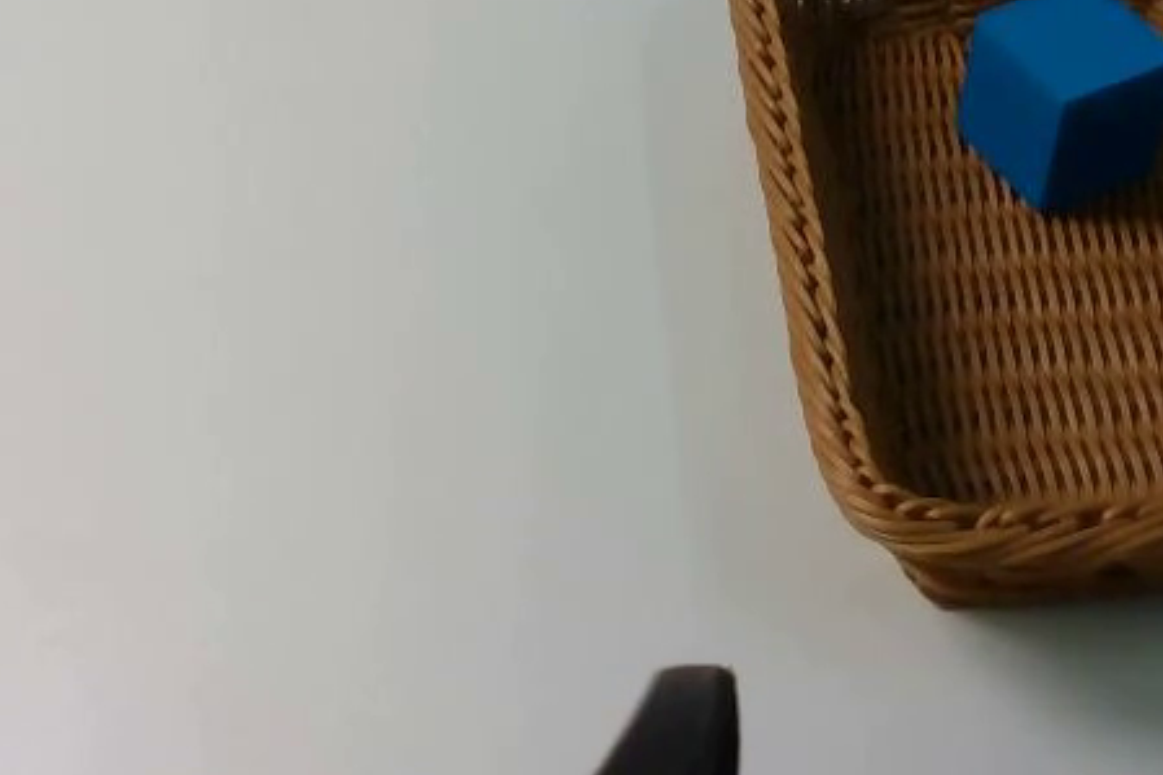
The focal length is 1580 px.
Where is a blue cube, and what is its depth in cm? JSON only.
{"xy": [1068, 92], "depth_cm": 50.8}
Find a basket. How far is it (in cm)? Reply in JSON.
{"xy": [809, 224], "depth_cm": 46.3}
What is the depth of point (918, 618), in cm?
45.1
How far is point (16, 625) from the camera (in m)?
0.44
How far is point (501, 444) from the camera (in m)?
0.48
